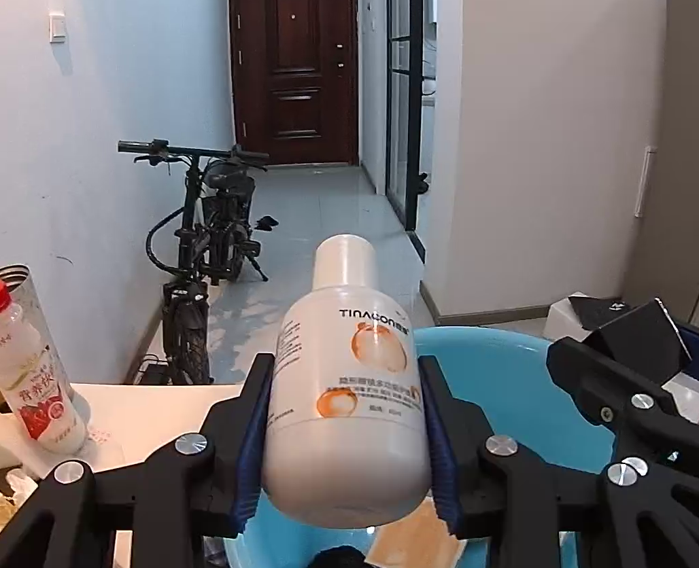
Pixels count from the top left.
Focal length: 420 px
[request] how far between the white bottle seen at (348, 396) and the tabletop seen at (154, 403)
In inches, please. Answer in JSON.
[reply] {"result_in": 16.4}
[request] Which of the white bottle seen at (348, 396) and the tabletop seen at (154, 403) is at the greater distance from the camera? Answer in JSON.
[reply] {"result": "tabletop"}
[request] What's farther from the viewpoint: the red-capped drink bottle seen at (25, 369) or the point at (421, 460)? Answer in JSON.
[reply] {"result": "red-capped drink bottle seen at (25, 369)"}
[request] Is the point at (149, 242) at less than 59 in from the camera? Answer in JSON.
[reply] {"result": true}
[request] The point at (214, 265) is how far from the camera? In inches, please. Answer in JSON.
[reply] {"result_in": 66.8}
